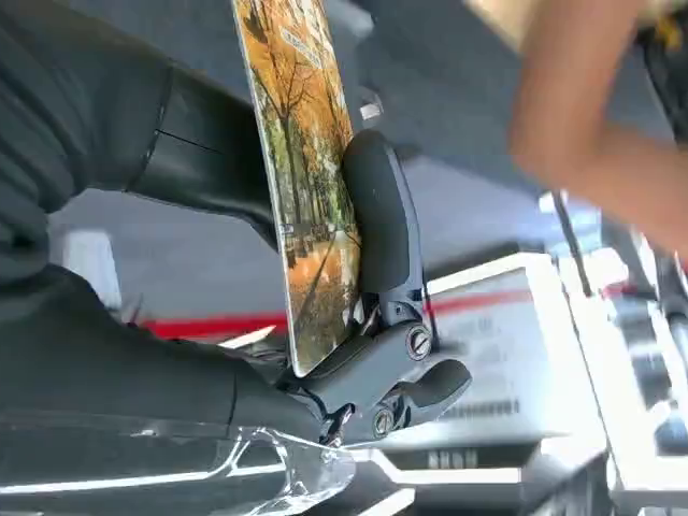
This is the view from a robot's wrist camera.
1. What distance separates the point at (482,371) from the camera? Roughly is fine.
I'd estimate 537 cm.
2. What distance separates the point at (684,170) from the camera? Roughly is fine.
I'd estimate 45 cm.
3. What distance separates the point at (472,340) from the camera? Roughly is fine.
I'd estimate 547 cm.
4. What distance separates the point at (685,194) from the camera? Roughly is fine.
I'd estimate 45 cm.
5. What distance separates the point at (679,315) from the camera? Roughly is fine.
I'd estimate 155 cm.
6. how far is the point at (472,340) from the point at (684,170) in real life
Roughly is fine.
It comes to 527 cm.
